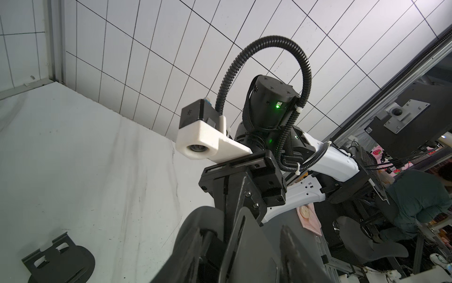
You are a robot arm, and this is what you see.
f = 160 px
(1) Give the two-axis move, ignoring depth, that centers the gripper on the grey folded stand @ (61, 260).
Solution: Needs 32.2 cm to the left and 22.9 cm down to point at the grey folded stand @ (61, 260).
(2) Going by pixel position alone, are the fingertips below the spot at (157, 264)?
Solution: No.
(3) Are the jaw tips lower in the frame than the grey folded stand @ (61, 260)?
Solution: No.
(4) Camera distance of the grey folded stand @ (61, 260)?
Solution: It's roughly 29.6 cm from the lens.
